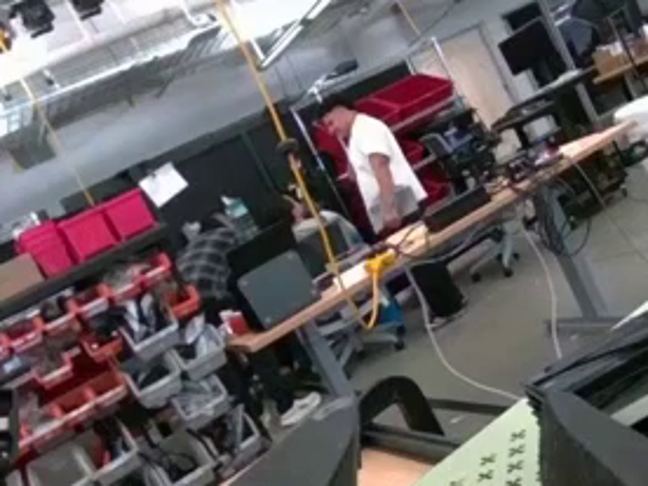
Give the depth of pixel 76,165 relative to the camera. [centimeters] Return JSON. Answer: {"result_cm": 482.7}
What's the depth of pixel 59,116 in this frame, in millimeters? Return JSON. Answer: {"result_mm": 4806}
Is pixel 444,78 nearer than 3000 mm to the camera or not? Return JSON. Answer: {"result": false}
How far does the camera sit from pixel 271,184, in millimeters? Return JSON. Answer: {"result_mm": 5173}
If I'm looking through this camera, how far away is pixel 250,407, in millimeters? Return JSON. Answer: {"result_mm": 2463}
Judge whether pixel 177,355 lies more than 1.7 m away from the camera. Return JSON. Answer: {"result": true}
